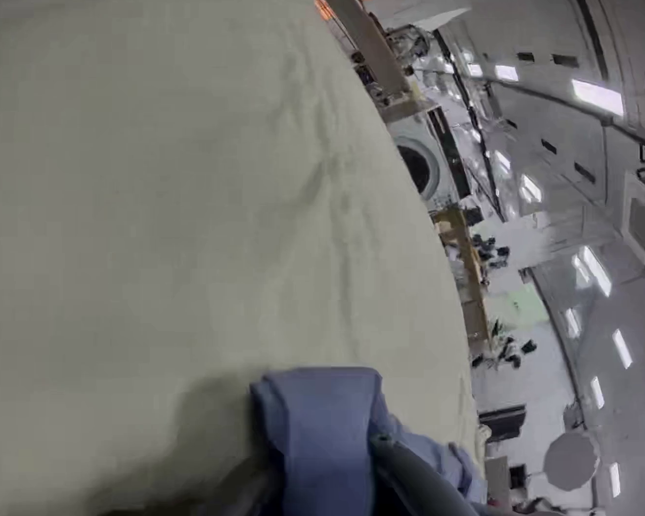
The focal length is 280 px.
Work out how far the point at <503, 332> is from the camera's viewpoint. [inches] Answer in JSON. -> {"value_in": 162.2}
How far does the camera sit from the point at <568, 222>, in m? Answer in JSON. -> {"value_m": 5.251}
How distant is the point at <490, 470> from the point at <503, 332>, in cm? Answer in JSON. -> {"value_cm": 245.5}
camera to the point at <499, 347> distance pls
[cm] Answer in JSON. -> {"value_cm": 366.1}
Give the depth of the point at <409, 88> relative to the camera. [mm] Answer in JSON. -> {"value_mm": 1312}
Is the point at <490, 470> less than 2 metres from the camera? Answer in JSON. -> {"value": false}
